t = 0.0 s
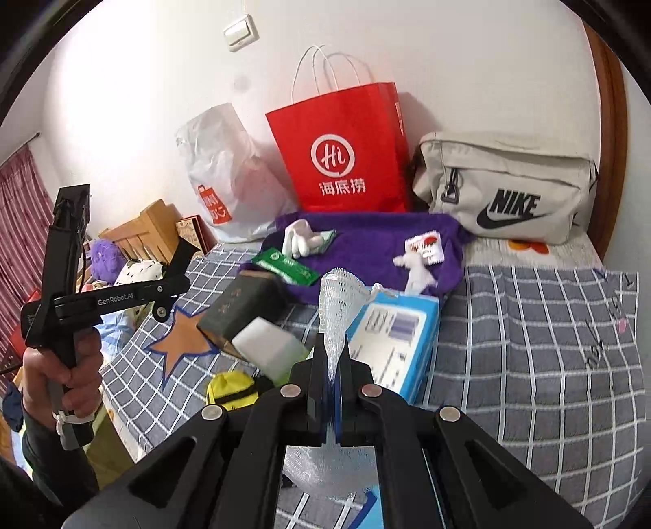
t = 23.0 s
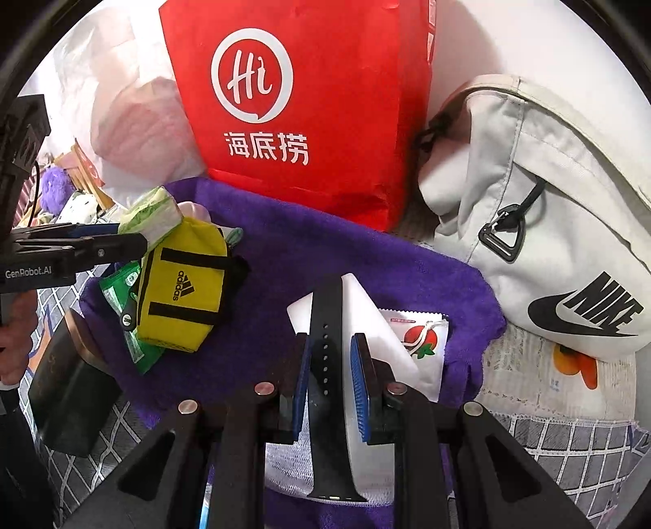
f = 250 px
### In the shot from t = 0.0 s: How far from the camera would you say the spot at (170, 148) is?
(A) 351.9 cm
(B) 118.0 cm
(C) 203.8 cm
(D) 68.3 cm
D

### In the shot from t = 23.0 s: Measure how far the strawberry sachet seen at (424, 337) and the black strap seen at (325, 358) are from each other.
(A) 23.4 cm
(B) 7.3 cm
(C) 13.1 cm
B

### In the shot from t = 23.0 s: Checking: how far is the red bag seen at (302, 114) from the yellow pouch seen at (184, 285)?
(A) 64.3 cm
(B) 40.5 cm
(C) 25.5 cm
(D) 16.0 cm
D

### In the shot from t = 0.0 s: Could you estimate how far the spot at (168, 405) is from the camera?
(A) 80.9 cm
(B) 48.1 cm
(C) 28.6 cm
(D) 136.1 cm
C

